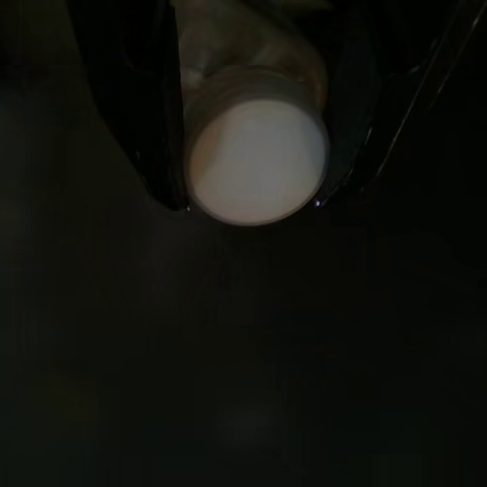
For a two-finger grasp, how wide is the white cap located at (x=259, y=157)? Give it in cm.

2.9 cm

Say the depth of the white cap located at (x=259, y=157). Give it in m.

0.083 m

